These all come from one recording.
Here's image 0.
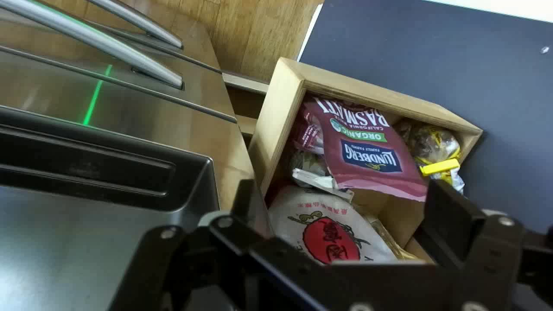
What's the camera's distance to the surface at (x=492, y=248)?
9.3 centimeters.
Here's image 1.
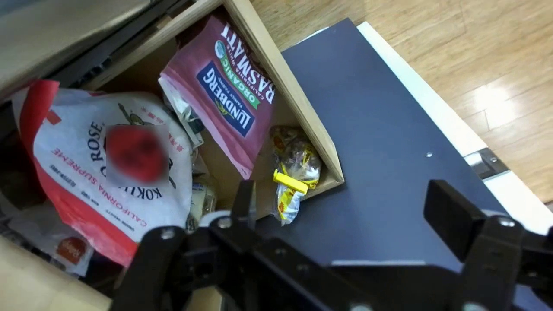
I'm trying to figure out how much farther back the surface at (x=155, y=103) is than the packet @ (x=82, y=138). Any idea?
12.0 centimeters.
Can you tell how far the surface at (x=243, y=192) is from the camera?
14.1 centimeters.
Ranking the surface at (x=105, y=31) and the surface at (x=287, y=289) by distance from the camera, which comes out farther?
The surface at (x=105, y=31).
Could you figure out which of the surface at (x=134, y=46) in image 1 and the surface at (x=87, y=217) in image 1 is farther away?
The surface at (x=134, y=46) in image 1.
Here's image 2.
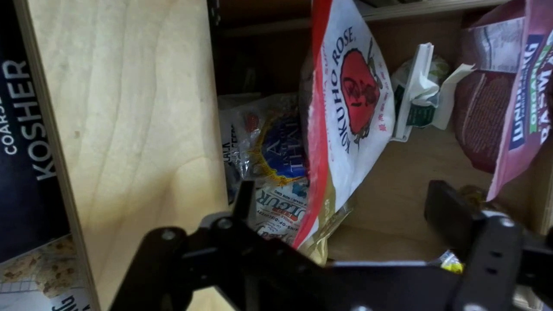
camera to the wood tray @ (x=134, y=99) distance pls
17.2 centimeters.
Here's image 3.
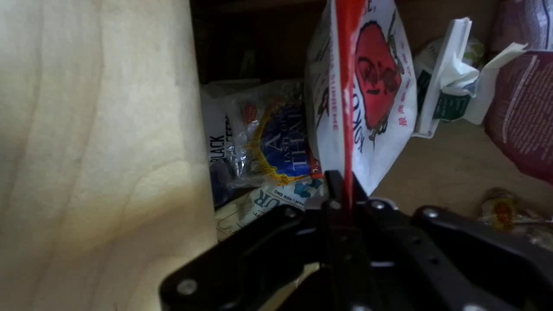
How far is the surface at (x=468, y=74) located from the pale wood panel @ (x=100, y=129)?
26.4 centimeters.
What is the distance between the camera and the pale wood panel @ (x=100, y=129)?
12.8 centimeters.
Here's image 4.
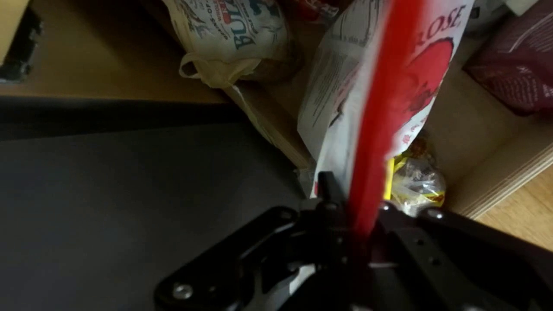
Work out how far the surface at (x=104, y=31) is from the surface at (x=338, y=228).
24.9 centimeters.
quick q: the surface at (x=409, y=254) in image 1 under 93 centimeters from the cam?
Yes.
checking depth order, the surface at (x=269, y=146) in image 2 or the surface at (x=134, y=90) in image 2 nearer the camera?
The surface at (x=134, y=90) in image 2.
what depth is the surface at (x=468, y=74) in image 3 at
25.5 centimeters.
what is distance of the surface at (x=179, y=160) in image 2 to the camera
20.3 centimeters.
